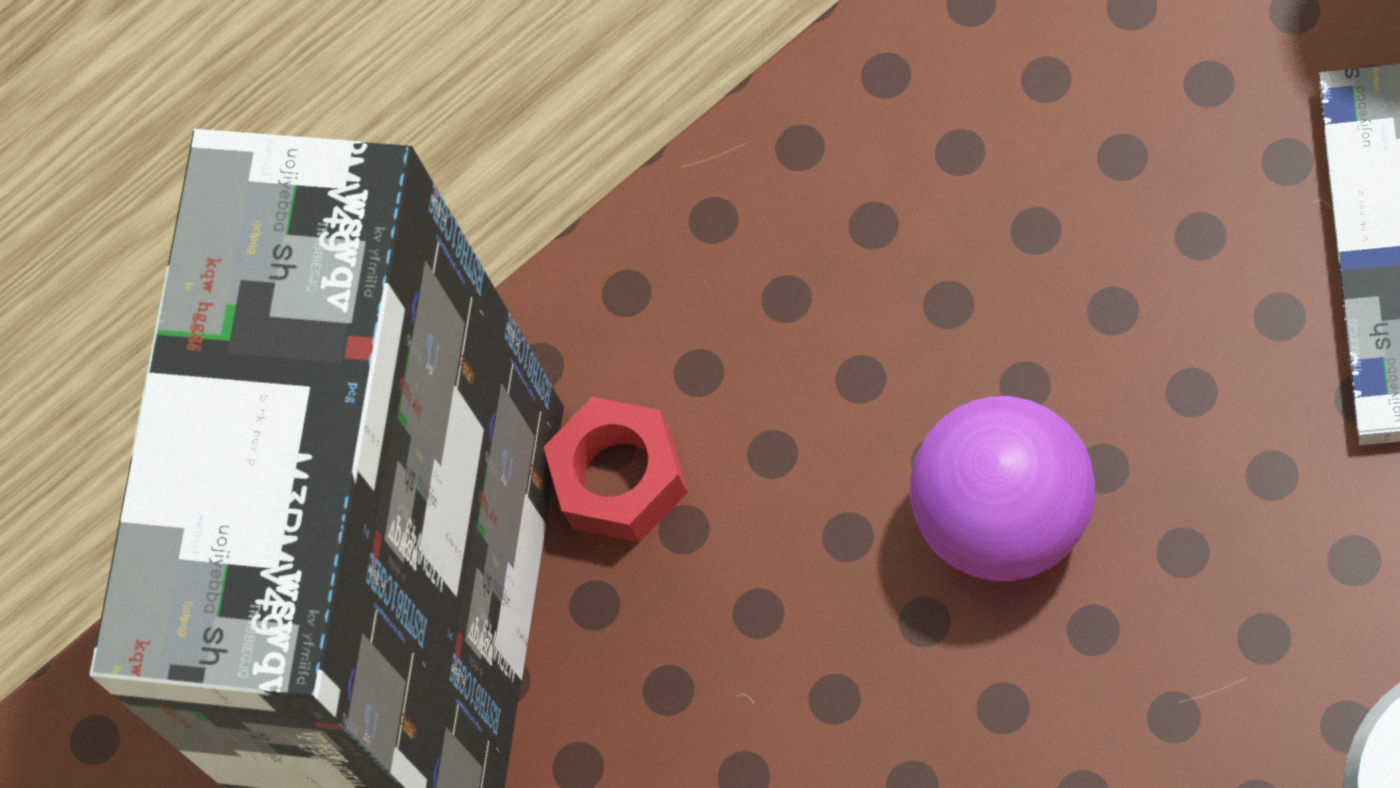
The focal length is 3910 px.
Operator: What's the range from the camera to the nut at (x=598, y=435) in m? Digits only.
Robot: 1.25
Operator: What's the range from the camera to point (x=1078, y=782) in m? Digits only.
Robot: 1.20
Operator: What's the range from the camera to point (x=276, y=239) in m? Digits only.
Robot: 1.05
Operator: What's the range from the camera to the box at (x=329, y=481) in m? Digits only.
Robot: 1.02
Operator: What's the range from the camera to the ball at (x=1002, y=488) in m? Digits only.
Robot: 1.17
